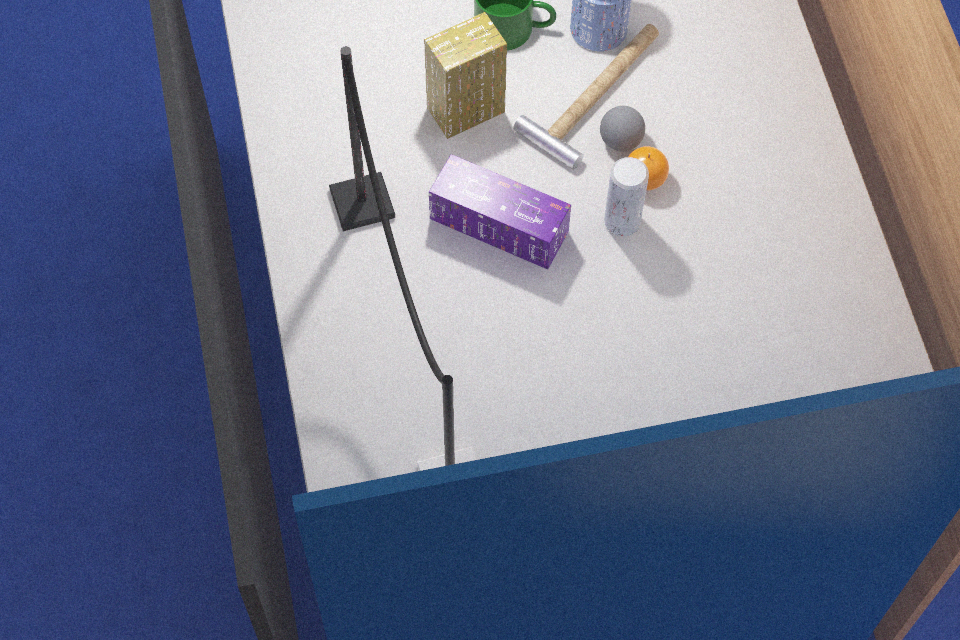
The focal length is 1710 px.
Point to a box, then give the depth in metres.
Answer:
[499,211], 2.382 metres

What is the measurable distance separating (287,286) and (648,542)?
0.62m

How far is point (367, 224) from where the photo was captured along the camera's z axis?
2.46m

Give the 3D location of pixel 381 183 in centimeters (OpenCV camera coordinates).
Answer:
(-14.3, -19.8, 247.4)

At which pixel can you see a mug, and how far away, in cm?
(514, 18), 253.5 cm

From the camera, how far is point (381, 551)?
2.05m

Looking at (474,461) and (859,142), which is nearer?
(474,461)

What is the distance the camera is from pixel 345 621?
2.26 m

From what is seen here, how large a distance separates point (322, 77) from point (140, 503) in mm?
1022

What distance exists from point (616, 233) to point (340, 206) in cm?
39.8

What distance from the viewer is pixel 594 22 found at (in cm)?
253.4

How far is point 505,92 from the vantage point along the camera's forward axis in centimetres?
250.3

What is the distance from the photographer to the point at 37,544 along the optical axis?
10.361 feet

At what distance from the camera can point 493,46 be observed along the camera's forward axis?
2395mm

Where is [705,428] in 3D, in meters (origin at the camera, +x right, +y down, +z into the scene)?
(0.255, 0.123, 1.933)

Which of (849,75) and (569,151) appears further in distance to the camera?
(849,75)

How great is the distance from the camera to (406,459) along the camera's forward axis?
2.29 m

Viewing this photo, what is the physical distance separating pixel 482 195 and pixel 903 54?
0.64 metres

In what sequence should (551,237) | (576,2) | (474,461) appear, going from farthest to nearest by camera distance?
(576,2) > (551,237) > (474,461)
